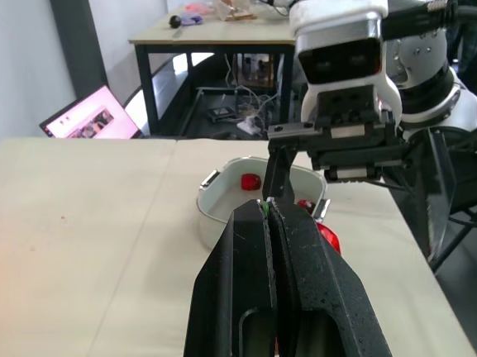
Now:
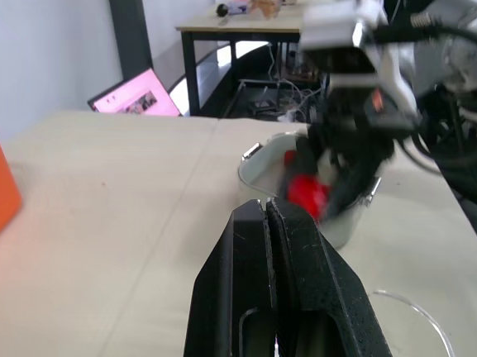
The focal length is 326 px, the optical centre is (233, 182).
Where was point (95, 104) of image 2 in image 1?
[48, 127]
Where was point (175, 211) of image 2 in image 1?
[137, 243]
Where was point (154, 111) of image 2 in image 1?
[110, 131]
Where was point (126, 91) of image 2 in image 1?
[80, 110]
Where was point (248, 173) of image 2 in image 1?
[206, 203]
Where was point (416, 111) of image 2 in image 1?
moved
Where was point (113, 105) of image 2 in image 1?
[68, 126]
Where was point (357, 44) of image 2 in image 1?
moved
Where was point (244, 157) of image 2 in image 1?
[202, 185]
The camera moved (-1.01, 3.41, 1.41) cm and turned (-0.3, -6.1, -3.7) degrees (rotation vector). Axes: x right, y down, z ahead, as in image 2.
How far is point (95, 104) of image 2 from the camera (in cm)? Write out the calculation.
Match in image 1: (48, 127)
Lens distortion: small
Corrected for the turn = (48, 127) rotated by (0.3, 6.1, 3.7) degrees = (95, 118)
Parallax in y = 118 - 104 = 14 px
Pixels from centre = 118 - 182 = -64 px
Depth = (focal length * move down - pixels from centre * move ahead) / parallax = (326 * 3.41 - (-64) * 1.41) / 14 = (1111.66 - (-90.24)) / 14 = 1201.9 / 14 = 85.9 cm
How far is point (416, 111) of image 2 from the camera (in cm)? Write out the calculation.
Match in image 1: it moved, so can't triangulate
Depth: about 22.1 cm
